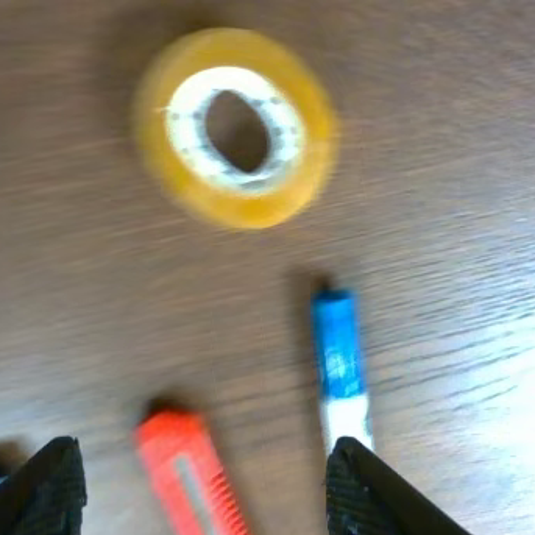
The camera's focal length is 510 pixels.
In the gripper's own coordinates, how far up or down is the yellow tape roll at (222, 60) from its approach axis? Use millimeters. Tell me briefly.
It's 66 millimeters up.

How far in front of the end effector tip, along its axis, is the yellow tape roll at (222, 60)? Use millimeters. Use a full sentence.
Only counting the approach direction, the yellow tape roll at (222, 60) is forward of the fingertip plane by 82 millimeters.

